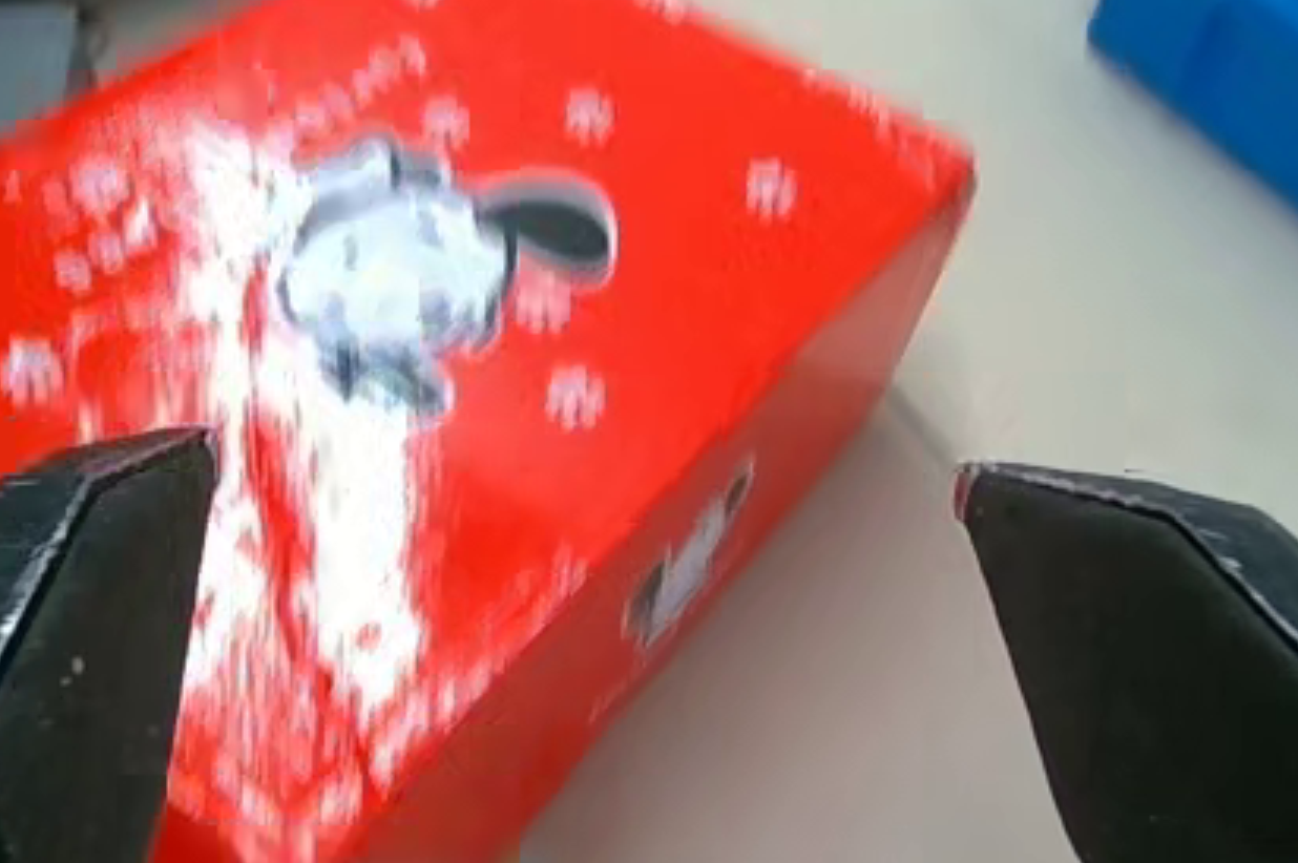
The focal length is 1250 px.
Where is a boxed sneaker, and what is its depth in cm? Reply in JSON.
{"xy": [524, 278], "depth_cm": 24.0}
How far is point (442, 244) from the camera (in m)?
0.245
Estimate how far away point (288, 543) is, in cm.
19.9
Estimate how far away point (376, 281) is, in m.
0.238
